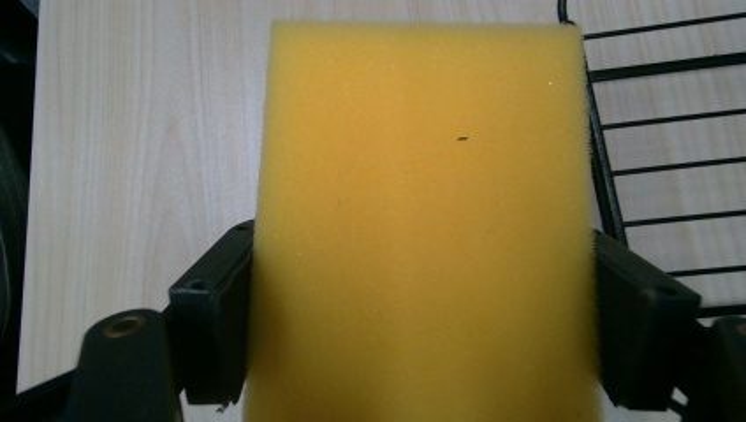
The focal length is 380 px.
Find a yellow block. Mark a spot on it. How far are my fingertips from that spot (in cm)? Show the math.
Where the fingertips would meet: pixel (402, 233), depth ≈ 11.2 cm
Yellow block: pixel (423, 292), depth ≈ 6.5 cm
Forward = object depth - fingertip depth = 6.5 - 11.2 = -4.7 cm
Right of the fingertips ≈ 0.0 cm
Down from the fingertips ≈ 0.7 cm
Straight-line distance = √(forward² + right² + down²) = √((-4.7)² + 0.0² + 0.7²) = 4.8 cm
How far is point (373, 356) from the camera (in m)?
0.064
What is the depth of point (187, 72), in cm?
18.6
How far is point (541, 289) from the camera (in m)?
0.066
